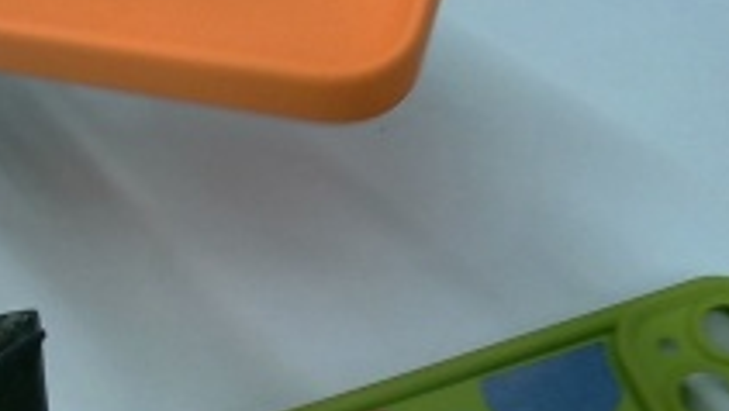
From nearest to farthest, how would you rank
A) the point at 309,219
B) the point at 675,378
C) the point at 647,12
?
the point at 675,378
the point at 309,219
the point at 647,12

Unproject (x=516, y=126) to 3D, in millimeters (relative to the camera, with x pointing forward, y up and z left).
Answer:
(222, 22, -43)

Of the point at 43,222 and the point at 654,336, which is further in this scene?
the point at 43,222

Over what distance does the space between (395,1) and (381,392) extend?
0.081 metres

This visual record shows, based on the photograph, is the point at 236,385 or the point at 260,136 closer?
the point at 236,385

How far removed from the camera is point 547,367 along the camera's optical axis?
16.4 cm

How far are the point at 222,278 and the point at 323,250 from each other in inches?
1.09

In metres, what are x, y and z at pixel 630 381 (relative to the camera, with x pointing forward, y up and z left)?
(0.160, -0.038, -0.057)

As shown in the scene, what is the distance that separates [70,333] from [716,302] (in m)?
0.157

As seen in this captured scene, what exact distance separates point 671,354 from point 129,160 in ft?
0.519

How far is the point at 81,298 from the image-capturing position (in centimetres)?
19.7

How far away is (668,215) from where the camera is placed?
199 millimetres

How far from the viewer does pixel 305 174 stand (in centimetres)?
21.8

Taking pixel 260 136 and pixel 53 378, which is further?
pixel 260 136

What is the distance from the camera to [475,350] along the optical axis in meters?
0.180

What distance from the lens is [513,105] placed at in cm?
22.7

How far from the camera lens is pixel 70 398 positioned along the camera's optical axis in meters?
0.180

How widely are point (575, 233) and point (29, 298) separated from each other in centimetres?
14.7

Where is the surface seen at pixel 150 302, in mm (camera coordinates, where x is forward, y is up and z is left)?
(195, -26, 57)

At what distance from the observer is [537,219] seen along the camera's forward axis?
0.202m

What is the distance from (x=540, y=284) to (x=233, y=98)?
0.099 metres

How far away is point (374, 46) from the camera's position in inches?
5.57

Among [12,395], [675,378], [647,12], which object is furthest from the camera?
[647,12]
